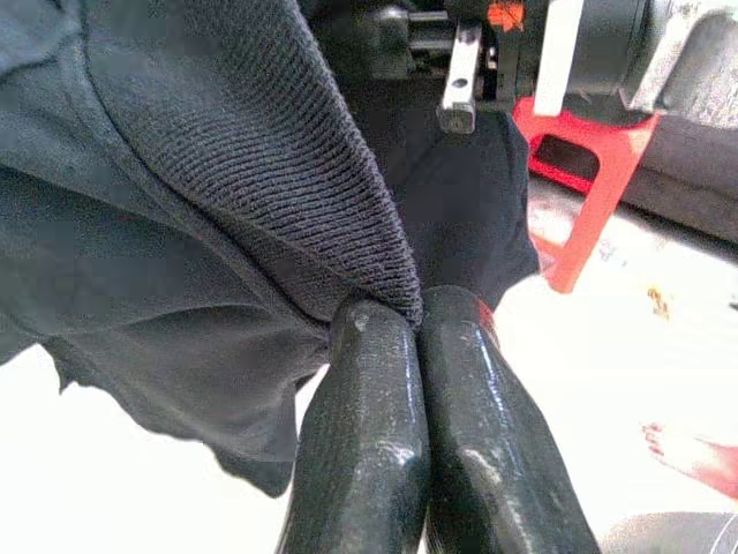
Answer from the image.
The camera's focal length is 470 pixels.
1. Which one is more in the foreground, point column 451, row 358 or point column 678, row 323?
Going with point column 451, row 358.
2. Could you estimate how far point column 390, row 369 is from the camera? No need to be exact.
Around 6 cm.
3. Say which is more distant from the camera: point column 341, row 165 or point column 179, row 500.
Point column 179, row 500 is more distant.
